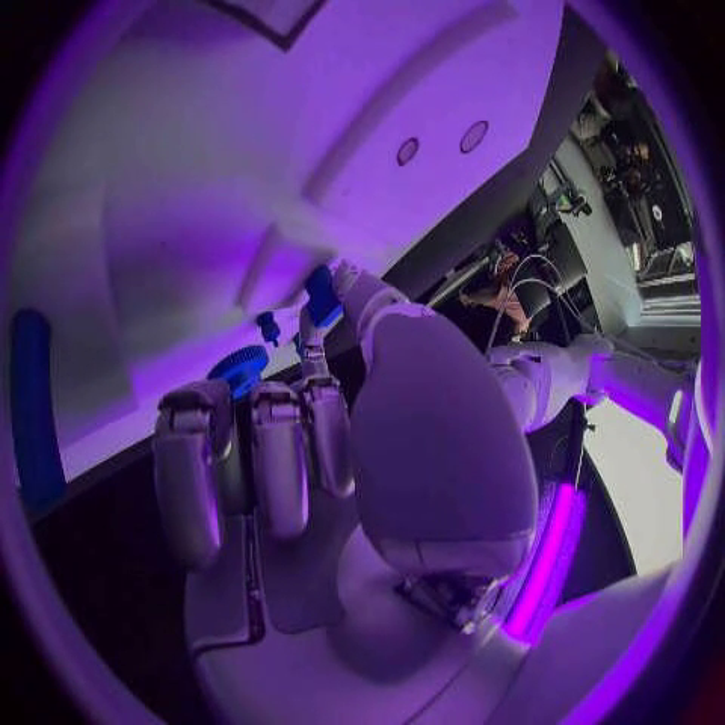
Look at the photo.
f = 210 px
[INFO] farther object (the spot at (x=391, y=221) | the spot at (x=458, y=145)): the spot at (x=391, y=221)
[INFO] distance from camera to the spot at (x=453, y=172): 10.6 cm
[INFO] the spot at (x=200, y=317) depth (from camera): 9.2 cm
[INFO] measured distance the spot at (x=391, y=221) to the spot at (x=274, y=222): 8.2 cm
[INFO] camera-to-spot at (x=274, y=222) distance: 7.7 cm
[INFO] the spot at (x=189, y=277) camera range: 6.7 cm
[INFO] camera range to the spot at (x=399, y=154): 7.3 cm
